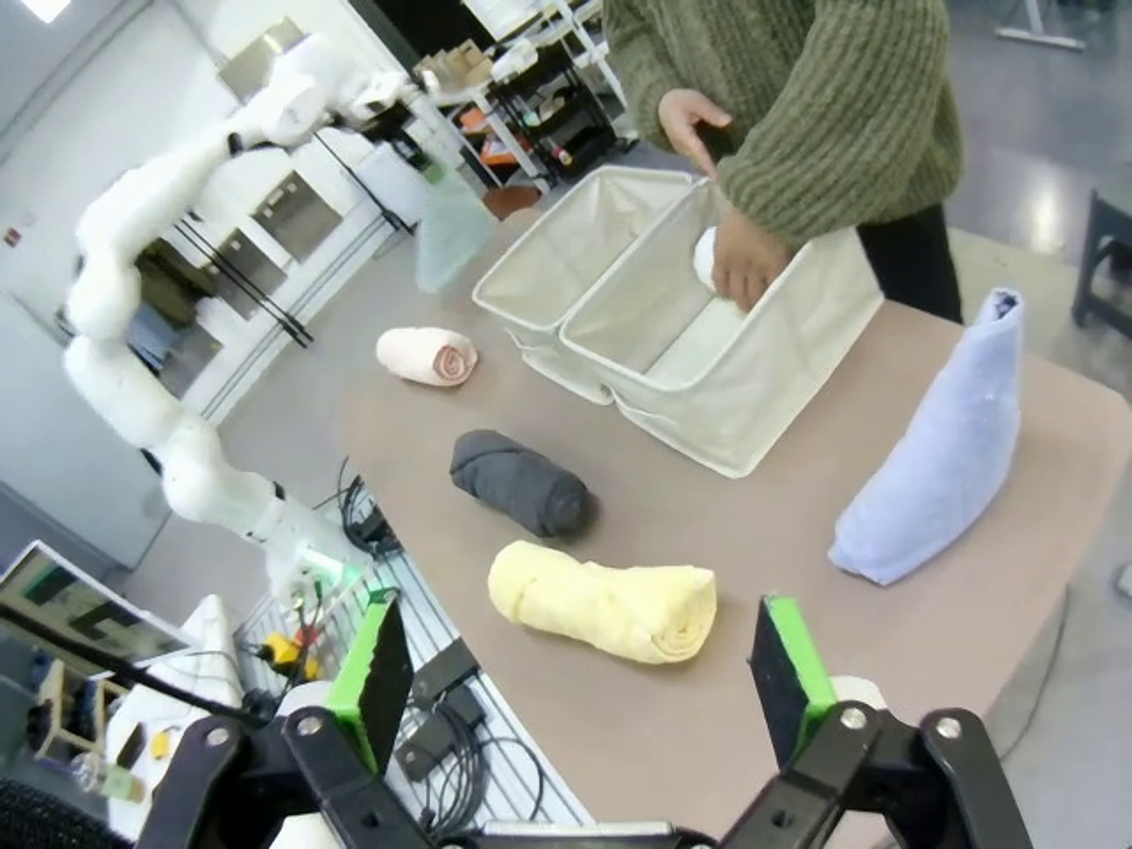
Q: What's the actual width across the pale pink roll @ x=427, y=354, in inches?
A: Just about 3.6 in.
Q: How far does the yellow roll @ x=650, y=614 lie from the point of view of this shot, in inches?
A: Roughly 19.7 in from the viewpoint.
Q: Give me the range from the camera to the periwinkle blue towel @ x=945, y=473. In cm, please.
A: Close to 41.6 cm.
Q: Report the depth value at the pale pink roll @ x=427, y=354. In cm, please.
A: Approximately 96.9 cm.
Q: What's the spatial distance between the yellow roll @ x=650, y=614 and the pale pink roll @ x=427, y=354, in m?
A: Around 0.611 m.
